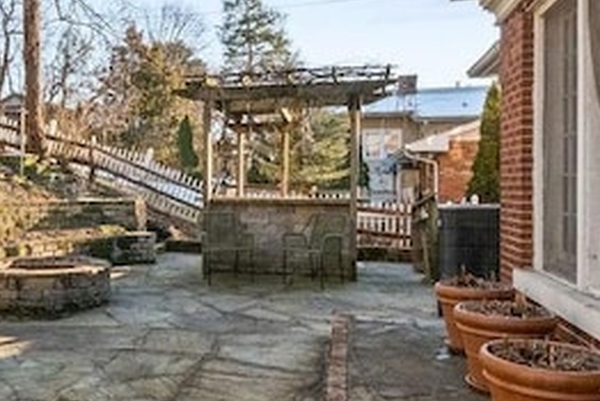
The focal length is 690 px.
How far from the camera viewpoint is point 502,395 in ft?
9.20

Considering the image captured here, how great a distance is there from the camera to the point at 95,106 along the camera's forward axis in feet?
77.4

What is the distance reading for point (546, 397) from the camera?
2.66 meters

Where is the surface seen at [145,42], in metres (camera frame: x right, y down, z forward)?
(-5.71, -5.84, 24.79)

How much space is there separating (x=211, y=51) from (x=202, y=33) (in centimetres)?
94

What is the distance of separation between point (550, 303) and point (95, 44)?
69.0 feet

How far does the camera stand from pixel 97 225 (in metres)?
9.49

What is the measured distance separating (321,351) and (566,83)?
223cm

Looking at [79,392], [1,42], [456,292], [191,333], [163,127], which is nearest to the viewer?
[79,392]

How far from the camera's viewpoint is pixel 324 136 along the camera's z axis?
79.3 feet

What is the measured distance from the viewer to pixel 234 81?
30.9 feet

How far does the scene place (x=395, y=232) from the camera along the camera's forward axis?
11.8m

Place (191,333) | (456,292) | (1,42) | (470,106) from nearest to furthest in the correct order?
(456,292), (191,333), (1,42), (470,106)

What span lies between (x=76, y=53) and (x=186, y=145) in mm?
5688

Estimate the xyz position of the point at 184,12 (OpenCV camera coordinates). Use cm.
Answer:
(-467, -755, 2724)

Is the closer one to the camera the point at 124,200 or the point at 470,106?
the point at 124,200

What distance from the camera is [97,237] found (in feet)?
28.4

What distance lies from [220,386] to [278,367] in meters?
0.56

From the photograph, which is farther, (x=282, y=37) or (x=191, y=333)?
(x=282, y=37)

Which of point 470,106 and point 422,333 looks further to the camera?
point 470,106

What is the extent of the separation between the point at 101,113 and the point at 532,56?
2069cm

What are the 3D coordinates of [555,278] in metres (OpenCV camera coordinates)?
(1.34, 0.42, 4.32)

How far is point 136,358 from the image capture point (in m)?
4.41
